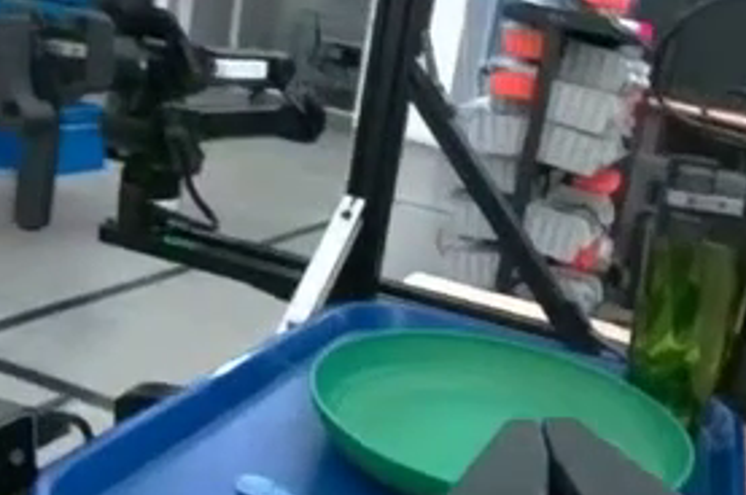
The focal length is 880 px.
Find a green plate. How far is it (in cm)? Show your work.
Location: (421, 391)
Opposite edges: (324, 416), (671, 416)
Size in the image = 671 - 324 = 347 px
Real size ≈ 23.0 cm
Depth = focal length × real size / size in the image = 880 × 23.0 / 347 = 58.3 cm
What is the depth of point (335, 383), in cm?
57.3
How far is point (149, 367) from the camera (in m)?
2.809
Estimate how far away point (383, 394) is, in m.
0.599
